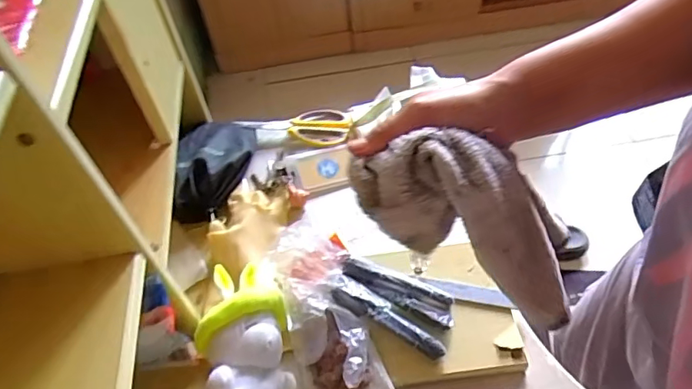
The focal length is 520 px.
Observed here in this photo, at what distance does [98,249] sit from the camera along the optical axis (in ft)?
1.698

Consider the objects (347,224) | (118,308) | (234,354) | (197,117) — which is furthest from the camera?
(197,117)

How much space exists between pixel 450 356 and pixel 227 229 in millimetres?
344

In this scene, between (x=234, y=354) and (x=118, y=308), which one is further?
(x=234, y=354)

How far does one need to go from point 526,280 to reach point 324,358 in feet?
0.879

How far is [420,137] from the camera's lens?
35.0cm

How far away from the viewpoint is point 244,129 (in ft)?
2.797

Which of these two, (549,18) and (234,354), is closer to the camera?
(234,354)

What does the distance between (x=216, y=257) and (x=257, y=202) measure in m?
0.106

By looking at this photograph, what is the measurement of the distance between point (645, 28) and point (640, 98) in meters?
0.053

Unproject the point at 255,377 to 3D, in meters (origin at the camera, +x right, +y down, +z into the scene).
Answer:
(-0.096, 0.194, 0.547)

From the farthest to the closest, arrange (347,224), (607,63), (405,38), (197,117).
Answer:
(405,38), (197,117), (347,224), (607,63)

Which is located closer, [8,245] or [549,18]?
[8,245]

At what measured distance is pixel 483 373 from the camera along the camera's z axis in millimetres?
592

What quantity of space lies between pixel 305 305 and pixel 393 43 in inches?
71.40

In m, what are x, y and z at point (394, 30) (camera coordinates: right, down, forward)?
(0.201, -0.688, 2.167)

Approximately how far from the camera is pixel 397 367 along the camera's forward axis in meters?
0.584

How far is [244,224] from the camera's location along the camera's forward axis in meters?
0.715

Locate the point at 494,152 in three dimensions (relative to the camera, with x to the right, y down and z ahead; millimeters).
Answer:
(104, -29, 361)

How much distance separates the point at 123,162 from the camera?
615 millimetres

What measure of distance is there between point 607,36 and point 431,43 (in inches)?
74.70

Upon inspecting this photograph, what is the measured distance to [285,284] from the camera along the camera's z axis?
1.953ft

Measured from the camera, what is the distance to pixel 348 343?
57.3 cm
